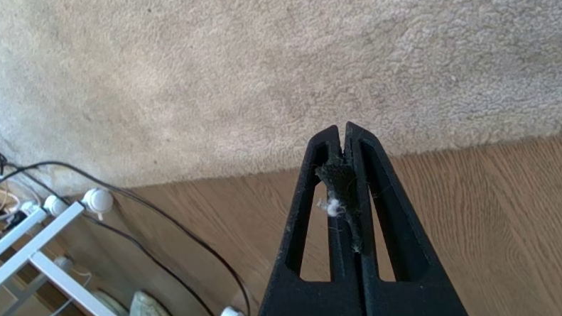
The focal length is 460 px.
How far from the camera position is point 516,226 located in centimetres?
38.7

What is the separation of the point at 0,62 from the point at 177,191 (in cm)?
35.0

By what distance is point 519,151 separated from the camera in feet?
1.107

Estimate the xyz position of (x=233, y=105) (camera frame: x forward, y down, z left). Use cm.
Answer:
(48.3, -5.4, 4.9)

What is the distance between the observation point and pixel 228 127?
0.515m

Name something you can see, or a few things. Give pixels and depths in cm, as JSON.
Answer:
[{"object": "floor", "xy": [558, 256], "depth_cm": 38.2}, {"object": "white metal rack", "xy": [62, 278], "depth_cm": 79.2}]

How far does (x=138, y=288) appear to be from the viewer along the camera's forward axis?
1.235m

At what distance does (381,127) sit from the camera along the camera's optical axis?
38.9 centimetres

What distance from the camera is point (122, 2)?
472 mm

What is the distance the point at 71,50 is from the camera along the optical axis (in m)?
0.594

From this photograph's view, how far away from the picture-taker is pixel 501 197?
376 mm

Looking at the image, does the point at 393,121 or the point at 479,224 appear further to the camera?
the point at 479,224

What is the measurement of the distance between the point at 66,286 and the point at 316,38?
2.157 feet

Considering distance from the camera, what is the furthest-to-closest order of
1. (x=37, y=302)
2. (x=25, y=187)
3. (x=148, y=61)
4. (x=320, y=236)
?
(x=37, y=302) → (x=25, y=187) → (x=320, y=236) → (x=148, y=61)

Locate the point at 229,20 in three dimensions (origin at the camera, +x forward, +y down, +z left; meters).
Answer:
(0.407, -0.120, 0.045)

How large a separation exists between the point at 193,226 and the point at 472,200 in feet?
1.604

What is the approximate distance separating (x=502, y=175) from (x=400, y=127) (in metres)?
0.091

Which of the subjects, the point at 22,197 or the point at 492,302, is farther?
the point at 22,197
